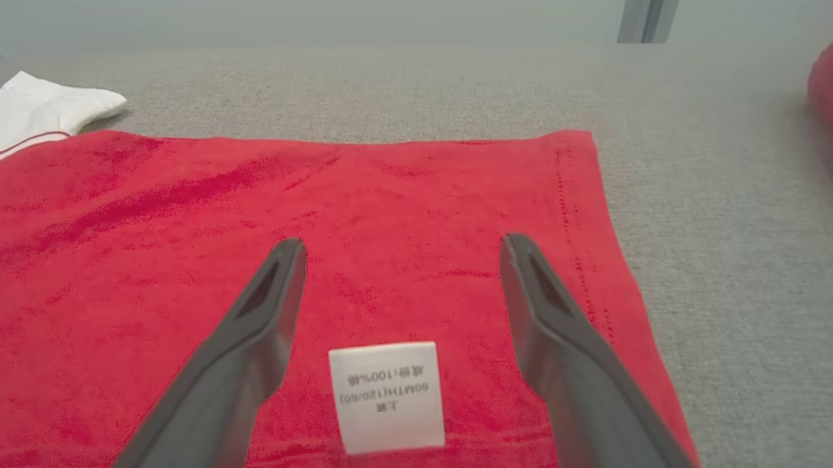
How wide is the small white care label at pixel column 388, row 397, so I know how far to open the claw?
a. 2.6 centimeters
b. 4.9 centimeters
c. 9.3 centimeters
a

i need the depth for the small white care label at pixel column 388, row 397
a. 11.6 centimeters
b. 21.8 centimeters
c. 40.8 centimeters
a

